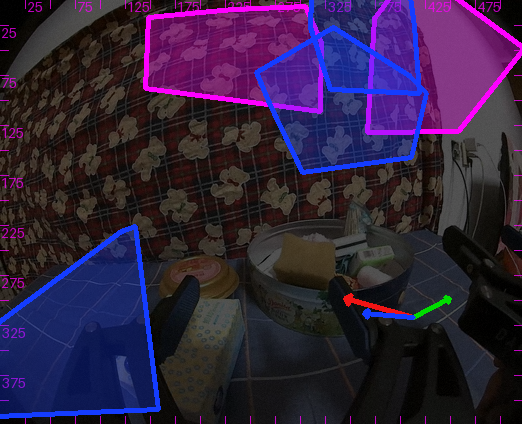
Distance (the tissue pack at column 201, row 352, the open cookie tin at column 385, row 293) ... 18.7 centimeters
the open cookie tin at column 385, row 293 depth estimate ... 17.8 centimeters
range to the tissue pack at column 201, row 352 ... 13.0 centimeters
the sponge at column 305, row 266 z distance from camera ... 18.2 centimeters
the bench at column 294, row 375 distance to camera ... 15.3 centimeters
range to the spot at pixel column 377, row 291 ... 17.4 centimeters
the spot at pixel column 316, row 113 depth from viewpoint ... 35.6 centimeters
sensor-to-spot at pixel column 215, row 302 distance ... 19.4 centimeters
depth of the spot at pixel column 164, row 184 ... 35.0 centimeters
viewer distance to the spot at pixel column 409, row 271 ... 19.3 centimeters
